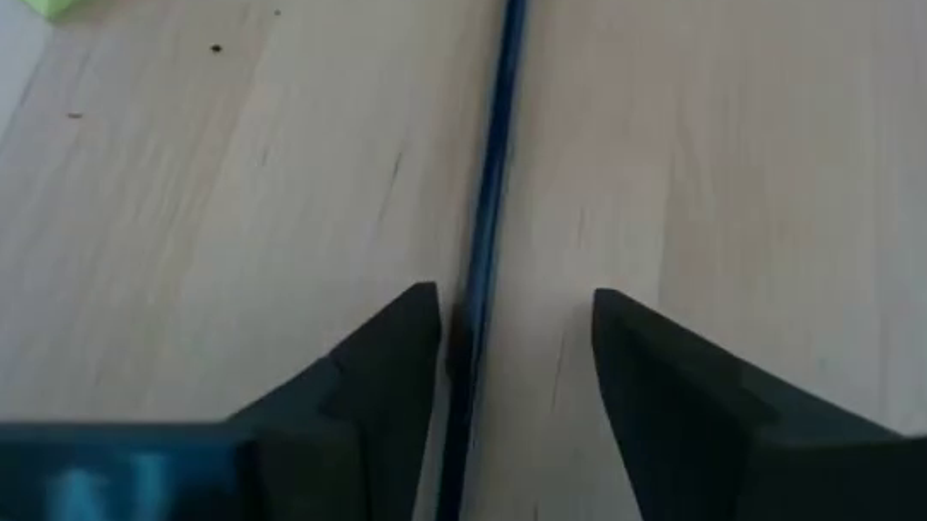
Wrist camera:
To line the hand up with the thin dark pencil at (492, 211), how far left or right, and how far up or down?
left 0.4 centimetres; up 2.0 centimetres
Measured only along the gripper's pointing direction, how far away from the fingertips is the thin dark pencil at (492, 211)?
roughly 1.0 centimetres
